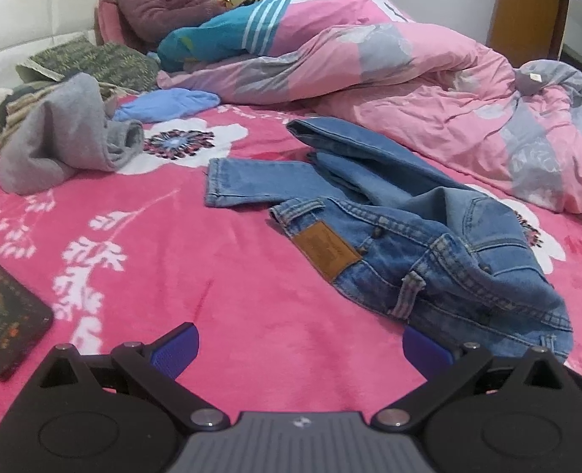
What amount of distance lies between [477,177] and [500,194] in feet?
0.195

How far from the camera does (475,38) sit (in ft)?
5.897

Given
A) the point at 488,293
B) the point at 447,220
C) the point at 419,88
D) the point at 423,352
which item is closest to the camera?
the point at 423,352

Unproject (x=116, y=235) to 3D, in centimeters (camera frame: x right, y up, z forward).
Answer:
(-17.6, 0.3, 28.5)

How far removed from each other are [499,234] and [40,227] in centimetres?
46.3

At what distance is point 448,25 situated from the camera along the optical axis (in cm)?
181.1

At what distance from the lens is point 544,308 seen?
199 millimetres

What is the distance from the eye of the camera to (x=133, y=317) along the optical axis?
211 mm

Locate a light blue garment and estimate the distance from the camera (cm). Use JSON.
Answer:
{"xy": [167, 104], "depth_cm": 59.3}

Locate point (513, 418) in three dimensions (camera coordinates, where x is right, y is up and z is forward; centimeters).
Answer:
(4.9, -4.0, 4.8)

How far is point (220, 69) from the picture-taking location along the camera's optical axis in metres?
0.660

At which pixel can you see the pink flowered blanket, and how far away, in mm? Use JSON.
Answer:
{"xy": [171, 259], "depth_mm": 269}

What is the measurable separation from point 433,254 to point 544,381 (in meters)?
0.152

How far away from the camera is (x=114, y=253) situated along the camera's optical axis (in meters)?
0.263

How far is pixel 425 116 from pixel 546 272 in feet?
1.416

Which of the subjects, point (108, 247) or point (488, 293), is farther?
point (108, 247)

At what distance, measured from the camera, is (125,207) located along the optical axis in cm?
32.7

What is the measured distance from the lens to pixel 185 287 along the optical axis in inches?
9.63

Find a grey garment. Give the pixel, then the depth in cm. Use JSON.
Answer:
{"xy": [66, 145], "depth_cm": 34.0}

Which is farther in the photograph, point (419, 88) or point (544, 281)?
point (419, 88)
